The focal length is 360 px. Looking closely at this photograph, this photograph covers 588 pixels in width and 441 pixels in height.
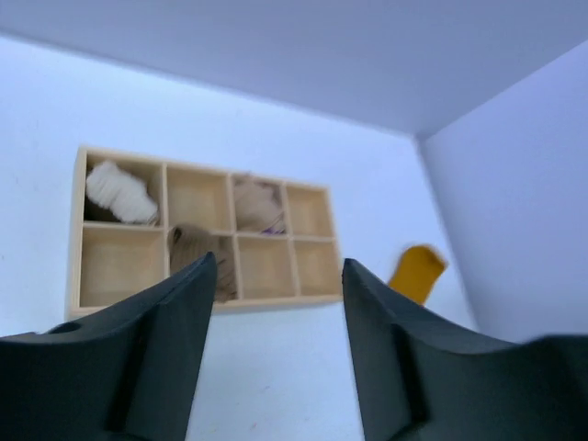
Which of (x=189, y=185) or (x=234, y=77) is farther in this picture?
(x=234, y=77)

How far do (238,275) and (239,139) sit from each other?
0.22 m

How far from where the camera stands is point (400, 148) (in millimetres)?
763

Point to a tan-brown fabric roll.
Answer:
(194,251)

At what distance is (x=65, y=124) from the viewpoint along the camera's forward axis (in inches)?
15.24

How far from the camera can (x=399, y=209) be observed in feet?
2.25

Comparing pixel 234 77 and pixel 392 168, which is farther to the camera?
pixel 392 168

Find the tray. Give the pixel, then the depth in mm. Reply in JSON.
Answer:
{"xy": [277, 299], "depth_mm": 407}

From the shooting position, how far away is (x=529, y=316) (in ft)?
2.15

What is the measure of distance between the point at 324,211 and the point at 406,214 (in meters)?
0.26

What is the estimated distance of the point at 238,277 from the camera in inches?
15.21

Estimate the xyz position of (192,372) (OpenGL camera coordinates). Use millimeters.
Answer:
(-33, -49, -116)

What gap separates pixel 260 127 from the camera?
21.68 inches

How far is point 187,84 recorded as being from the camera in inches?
19.66

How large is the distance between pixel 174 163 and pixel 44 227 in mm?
138

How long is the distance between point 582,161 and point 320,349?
0.54m

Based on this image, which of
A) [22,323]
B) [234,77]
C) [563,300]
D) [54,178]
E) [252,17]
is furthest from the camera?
[563,300]

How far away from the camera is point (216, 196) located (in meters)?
0.44

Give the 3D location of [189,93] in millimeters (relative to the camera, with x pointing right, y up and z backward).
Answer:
(-143, 180, -497)
